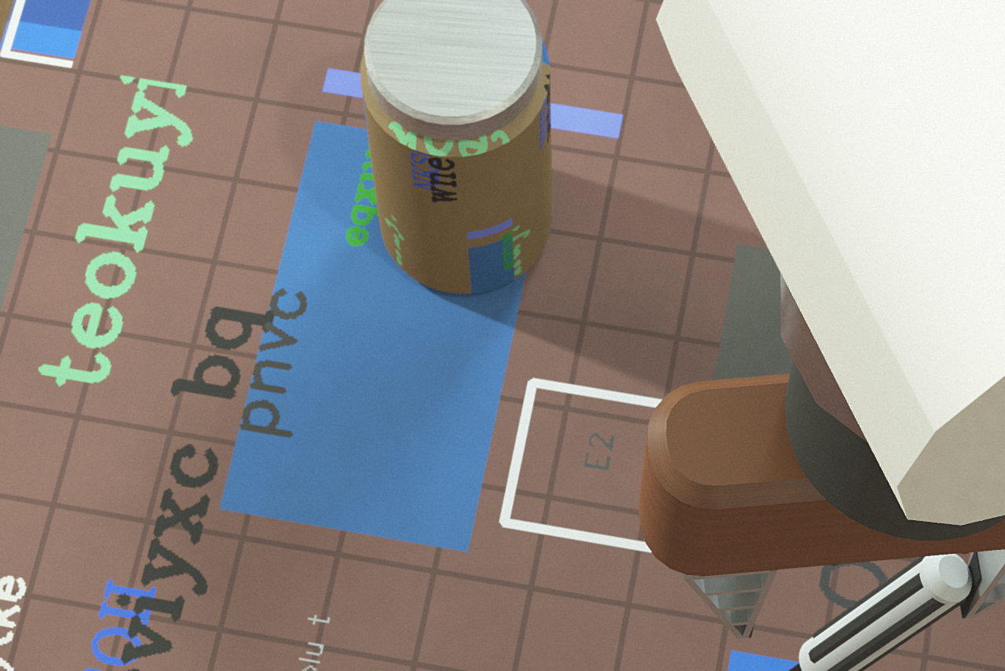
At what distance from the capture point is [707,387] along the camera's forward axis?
0.705 meters

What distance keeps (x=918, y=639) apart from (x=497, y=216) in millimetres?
211

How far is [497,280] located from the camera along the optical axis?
3.503ft

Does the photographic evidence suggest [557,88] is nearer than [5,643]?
No

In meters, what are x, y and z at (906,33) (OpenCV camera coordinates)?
(0.076, -0.057, 0.541)

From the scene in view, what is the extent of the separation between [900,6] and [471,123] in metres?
0.425

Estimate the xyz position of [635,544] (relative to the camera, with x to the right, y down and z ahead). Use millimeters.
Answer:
(48, 75, 1036)

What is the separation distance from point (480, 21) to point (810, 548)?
0.307m

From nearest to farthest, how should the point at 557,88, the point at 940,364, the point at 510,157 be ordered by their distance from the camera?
the point at 940,364
the point at 510,157
the point at 557,88

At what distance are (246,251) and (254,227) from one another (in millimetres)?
11

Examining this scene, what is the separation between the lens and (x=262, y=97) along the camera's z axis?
1116 millimetres

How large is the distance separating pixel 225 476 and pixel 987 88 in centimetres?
56.1

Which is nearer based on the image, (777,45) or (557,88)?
(777,45)

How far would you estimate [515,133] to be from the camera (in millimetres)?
976

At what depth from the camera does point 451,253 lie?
3.418 ft

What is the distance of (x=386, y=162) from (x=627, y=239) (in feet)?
0.409

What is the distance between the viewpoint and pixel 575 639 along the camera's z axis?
3.353 ft

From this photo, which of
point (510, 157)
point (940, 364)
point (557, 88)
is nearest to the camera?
point (940, 364)

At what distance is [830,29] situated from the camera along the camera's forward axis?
549 mm

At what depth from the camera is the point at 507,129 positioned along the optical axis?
975 mm

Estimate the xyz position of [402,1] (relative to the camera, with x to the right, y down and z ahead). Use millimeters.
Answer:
(-34, -113, 976)

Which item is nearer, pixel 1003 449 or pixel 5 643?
pixel 1003 449

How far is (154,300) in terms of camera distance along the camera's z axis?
108.1 cm
